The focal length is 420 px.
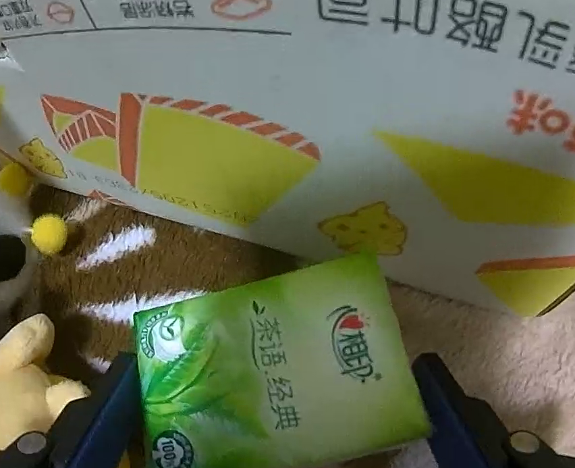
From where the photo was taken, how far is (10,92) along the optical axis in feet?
0.343

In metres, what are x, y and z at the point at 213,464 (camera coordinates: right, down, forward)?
(-0.018, 0.056, 0.089)

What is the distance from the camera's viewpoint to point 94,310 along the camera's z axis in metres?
0.149

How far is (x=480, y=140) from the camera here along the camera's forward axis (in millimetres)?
67

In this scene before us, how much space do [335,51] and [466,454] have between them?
0.081 m

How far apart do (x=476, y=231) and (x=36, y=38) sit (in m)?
0.114

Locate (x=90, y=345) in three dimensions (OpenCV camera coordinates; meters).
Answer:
(-0.076, 0.042, 0.143)

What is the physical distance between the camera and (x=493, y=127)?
0.063m

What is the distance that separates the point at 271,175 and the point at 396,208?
31 millimetres

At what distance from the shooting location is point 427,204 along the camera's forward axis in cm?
8.9

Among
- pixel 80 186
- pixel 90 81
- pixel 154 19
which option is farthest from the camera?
pixel 80 186

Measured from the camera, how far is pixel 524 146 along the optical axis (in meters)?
0.063

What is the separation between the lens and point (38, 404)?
0.321ft

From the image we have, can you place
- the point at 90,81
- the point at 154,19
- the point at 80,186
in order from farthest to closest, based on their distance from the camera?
1. the point at 80,186
2. the point at 90,81
3. the point at 154,19

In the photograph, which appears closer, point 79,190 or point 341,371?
point 341,371

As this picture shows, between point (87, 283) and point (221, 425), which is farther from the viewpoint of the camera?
point (87, 283)

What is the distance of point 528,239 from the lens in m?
0.085

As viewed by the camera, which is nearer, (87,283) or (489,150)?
(489,150)

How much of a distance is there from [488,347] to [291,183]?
8.6 cm

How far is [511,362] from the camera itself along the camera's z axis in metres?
0.120

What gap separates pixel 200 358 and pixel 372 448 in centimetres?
4.9

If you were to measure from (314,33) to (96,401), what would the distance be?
0.299 ft

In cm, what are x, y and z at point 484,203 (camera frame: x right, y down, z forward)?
(4.2, -0.7, 8.1)
